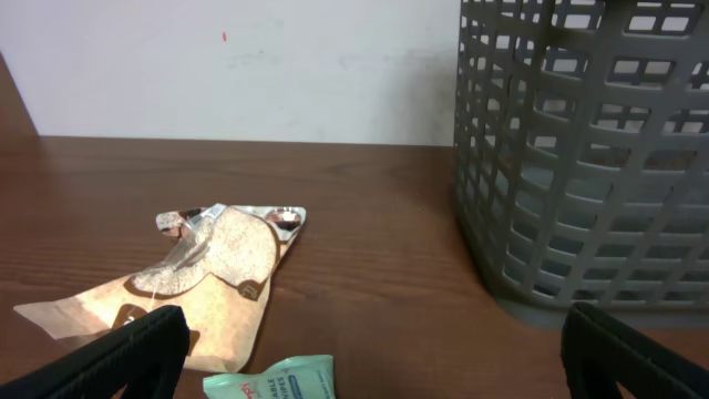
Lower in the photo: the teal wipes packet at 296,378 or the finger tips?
the teal wipes packet at 296,378
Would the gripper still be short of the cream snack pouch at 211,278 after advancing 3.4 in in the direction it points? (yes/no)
yes
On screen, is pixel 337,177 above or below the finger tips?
above
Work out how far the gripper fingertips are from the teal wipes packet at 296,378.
6.2 in
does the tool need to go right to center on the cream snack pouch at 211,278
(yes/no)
no
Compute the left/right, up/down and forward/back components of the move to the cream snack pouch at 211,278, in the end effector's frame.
left: 5.0 in, down: 4.9 in, forward: 7.0 in
